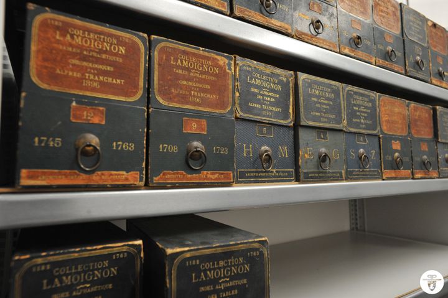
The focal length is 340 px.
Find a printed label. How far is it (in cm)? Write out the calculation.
Pixel: (86, 58)
Edge pixels: (31, 42), (142, 76)
Size in pixels = sqrt((142 - 31)^2 + (76 - 42)^2) = 116 px
Actual size ≈ 12.1 cm
Distance from the camera = focal length * actual size / size in pixels = 340 * 12.1 / 116 = 35.5 cm
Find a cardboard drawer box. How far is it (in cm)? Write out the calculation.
Pixel: (79, 142)
Edge pixels: (18, 139), (144, 147)
Size in pixels = sqrt((144 - 18)^2 + (147 - 139)^2) = 126 px
Actual size ≈ 12.7 cm
Distance from the camera = focal length * actual size / size in pixels = 340 * 12.7 / 126 = 34.3 cm
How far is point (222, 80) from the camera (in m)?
0.444
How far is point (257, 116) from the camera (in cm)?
47.9
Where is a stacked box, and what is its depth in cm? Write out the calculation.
Pixel: (81, 103)
Edge pixels: (78, 17), (84, 185)
Size in pixels = sqrt((84 - 78)^2 + (185 - 17)^2) = 168 px
Actual size ≈ 17.2 cm
Distance from the camera = focal length * actual size / size in pixels = 340 * 17.2 / 168 = 34.8 cm
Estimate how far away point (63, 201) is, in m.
0.325
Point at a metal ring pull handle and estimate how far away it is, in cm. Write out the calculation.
Pixel: (88, 150)
Edge pixels: (86, 134), (91, 170)
Size in pixels = sqrt((91 - 86)^2 + (170 - 134)^2) = 36 px
Actual size ≈ 3.8 cm
Distance from the camera = focal length * actual size / size in pixels = 340 * 3.8 / 36 = 35.9 cm
